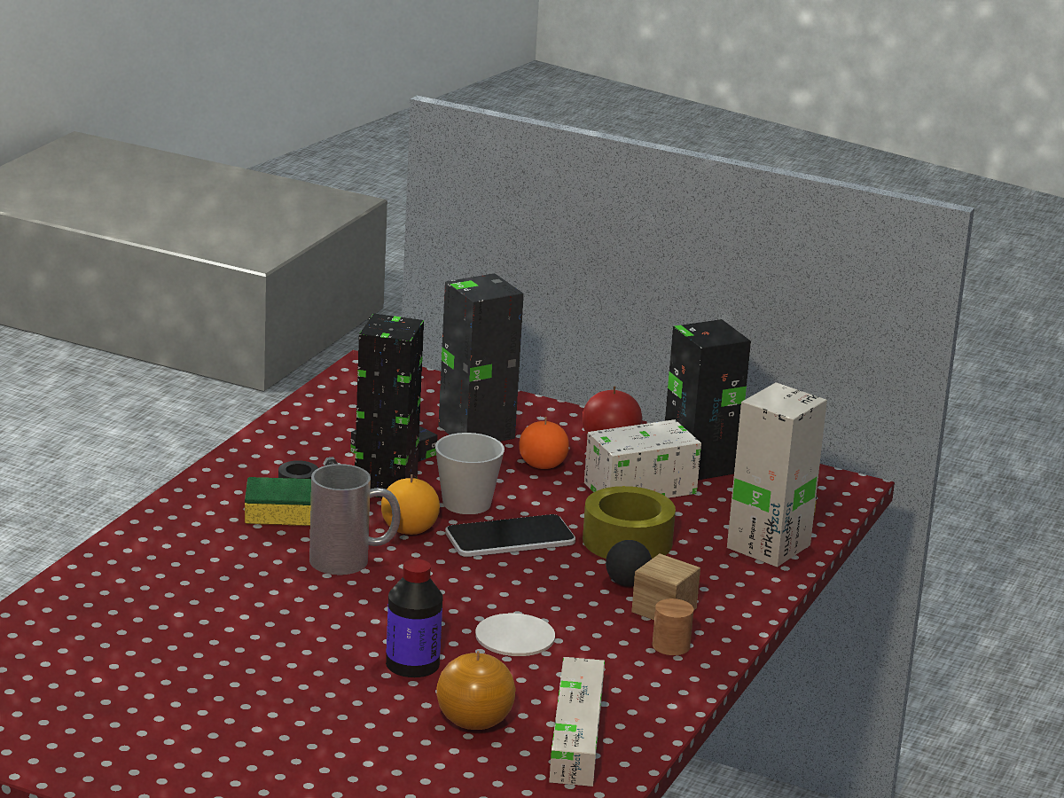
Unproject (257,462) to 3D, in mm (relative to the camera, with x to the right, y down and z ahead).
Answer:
(-349, 81, 3279)

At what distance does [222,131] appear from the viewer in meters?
5.931

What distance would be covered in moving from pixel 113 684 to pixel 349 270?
7.974 ft

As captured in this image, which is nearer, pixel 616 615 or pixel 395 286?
pixel 616 615

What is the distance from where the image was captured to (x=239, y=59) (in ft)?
19.391

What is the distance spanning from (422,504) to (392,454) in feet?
0.377

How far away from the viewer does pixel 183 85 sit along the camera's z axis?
18.939 ft

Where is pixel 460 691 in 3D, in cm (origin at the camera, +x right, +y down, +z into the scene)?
(-7.4, 30.4, 269.0)

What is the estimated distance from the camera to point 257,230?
5.020 m

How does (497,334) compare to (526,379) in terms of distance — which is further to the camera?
(526,379)

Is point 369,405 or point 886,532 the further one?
point 886,532

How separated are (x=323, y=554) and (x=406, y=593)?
0.829 ft

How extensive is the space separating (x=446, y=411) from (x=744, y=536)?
18.76 inches

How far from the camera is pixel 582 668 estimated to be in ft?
9.125

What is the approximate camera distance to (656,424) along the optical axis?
3280mm

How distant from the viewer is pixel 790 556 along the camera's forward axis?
122.89 inches

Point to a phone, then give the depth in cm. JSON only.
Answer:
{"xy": [510, 535], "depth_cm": 311.8}

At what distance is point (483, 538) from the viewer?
10.197 ft
